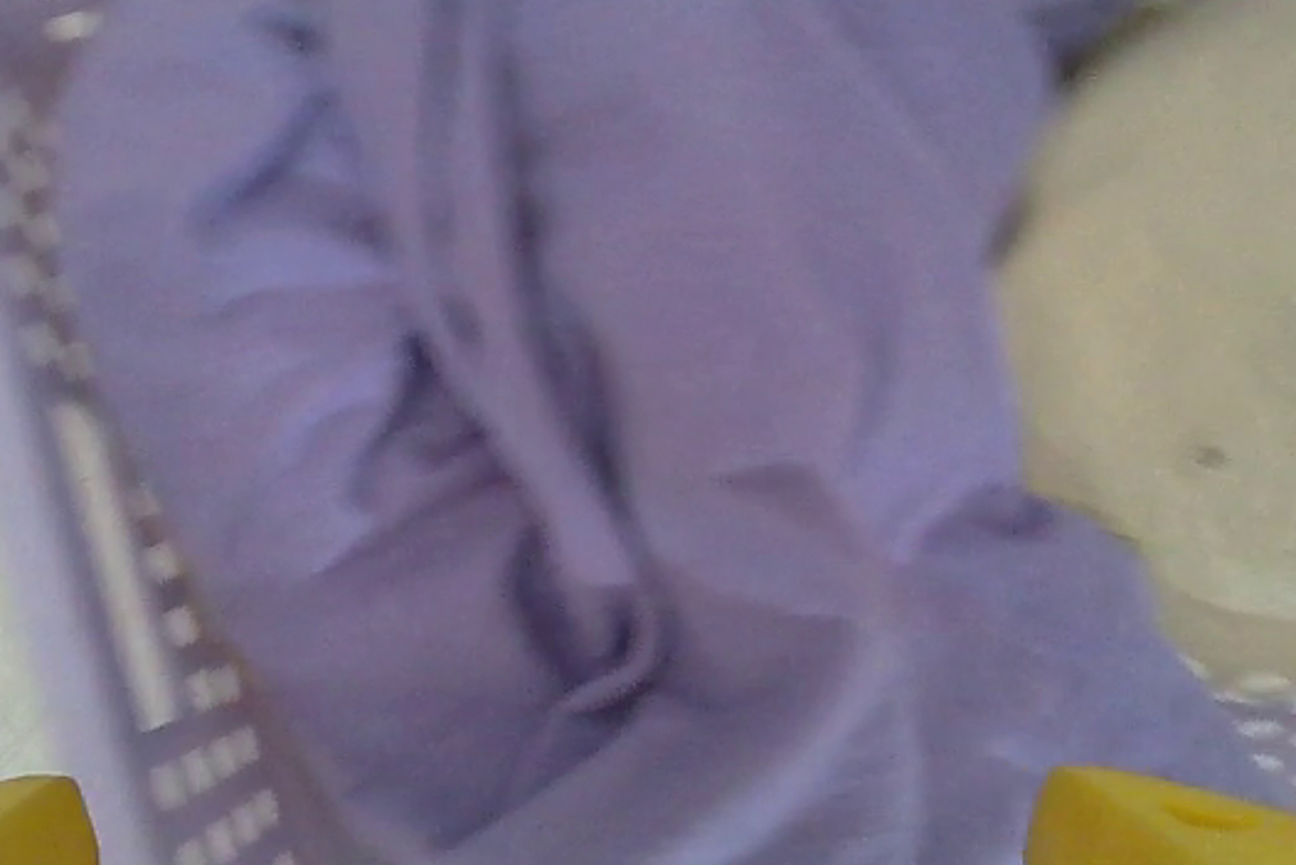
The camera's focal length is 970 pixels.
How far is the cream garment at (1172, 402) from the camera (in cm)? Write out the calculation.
True span ~ 12.8 cm
Endpoints: (1172, 13), (1172, 627)
Span in the image = 627 - 13 = 614 px
Distance = focal length * true span / span in the image = 970 * 12.8 / 614 = 20.2 cm
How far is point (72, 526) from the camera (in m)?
0.17
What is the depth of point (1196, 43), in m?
0.20
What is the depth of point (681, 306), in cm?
15.3
